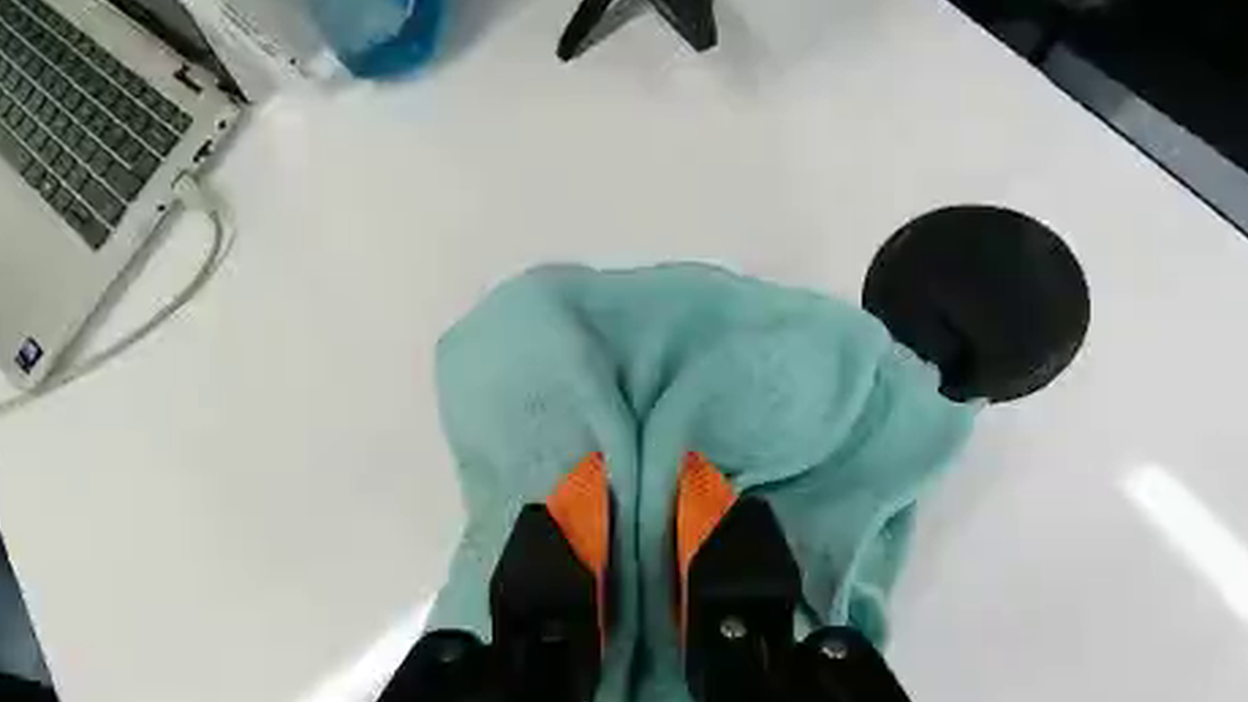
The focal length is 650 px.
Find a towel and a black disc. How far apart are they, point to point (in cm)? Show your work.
Towel: pixel (645, 368), depth ≈ 19.7 cm
Black disc: pixel (977, 289), depth ≈ 27.7 cm
Difference in the image plane ≈ 14.7 cm
Depth difference = 27.7 − 19.7 = 8.0 cm
Total distance = √(difference in the image plane² + depth difference²) = √(14.7² + 8.0²) = 16.7 cm
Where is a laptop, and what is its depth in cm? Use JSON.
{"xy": [33, 145], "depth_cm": 42.8}
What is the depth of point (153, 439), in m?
0.367
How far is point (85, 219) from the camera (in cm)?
40.1
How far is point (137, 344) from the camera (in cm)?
38.5
